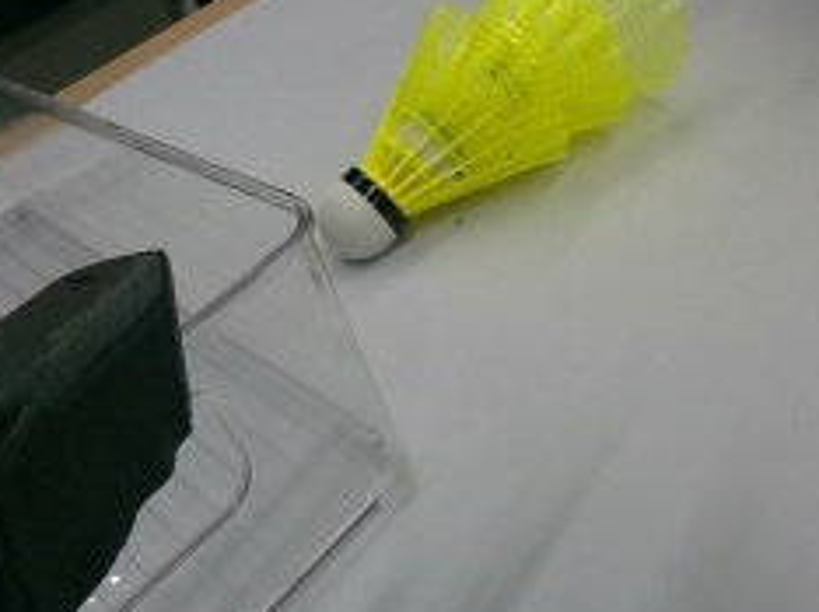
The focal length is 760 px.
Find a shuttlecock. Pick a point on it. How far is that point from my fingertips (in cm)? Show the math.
Where the fingertips would meet: at (533, 335), depth ≈ 11.2 cm
Shuttlecock: at (523, 75), depth ≈ 24.8 cm
Ahead = object depth − fingertip depth = 24.8 − 11.2 = 13.6 cm
Right of the fingertips ≈ 0.9 cm
Down from the fingertips ≈ -8.3 cm
Total distance = √(ahead² + right² + down²) = √(13.6² + 0.9² + (-8.3)²) = 16.0 cm
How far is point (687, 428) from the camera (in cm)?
18.3
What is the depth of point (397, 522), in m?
0.181
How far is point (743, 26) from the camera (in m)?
0.322
